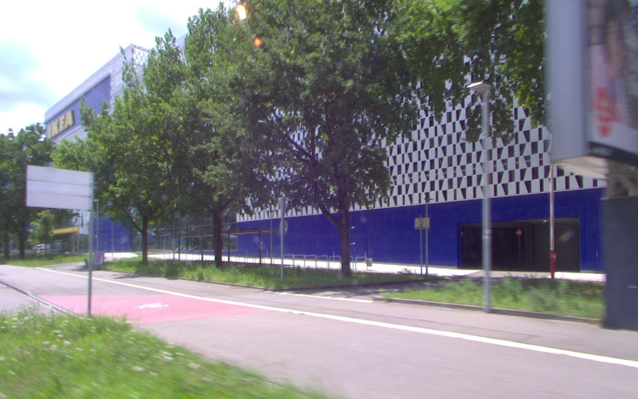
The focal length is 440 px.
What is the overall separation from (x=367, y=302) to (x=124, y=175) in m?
22.9

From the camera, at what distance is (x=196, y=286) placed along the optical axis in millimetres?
16878

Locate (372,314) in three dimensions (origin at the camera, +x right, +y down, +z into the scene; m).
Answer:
(1.11, 2.29, 9.01)

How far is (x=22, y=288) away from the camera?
1712 cm

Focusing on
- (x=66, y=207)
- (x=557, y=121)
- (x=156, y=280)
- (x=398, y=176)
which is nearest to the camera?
(x=557, y=121)

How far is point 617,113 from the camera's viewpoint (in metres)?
6.83

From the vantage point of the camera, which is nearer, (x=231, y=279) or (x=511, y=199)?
(x=231, y=279)

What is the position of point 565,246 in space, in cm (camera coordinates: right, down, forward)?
(1872, 339, 3322)

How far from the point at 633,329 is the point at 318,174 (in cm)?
1751

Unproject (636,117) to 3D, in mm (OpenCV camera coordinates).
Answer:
(5330, -1312, 7484)

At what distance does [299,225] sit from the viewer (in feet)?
138

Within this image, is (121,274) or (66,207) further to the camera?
(121,274)

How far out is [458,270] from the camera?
2822 centimetres

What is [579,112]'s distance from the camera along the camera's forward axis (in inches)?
232

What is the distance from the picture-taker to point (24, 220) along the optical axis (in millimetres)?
52179

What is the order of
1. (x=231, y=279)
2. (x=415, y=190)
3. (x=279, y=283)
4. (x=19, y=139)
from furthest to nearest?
1. (x=19, y=139)
2. (x=415, y=190)
3. (x=231, y=279)
4. (x=279, y=283)

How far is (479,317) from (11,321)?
8647 millimetres

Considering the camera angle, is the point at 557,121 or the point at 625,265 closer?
the point at 557,121

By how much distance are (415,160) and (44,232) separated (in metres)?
36.4

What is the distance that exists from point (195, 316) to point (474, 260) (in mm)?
33993

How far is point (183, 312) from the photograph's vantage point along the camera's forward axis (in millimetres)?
10635

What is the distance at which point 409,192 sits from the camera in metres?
33.5

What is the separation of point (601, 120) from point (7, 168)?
5660cm
